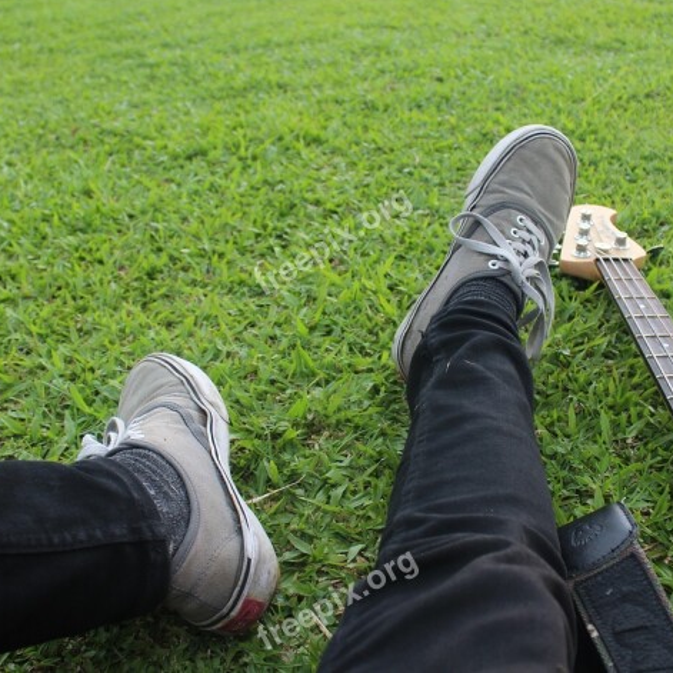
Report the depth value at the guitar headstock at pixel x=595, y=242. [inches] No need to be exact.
43
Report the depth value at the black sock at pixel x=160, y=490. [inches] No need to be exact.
28
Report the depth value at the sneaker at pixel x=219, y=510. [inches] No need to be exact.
29
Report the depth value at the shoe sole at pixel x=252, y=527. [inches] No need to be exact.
29
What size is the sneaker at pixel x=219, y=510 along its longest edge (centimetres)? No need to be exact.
26
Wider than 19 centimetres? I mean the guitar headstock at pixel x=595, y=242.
no
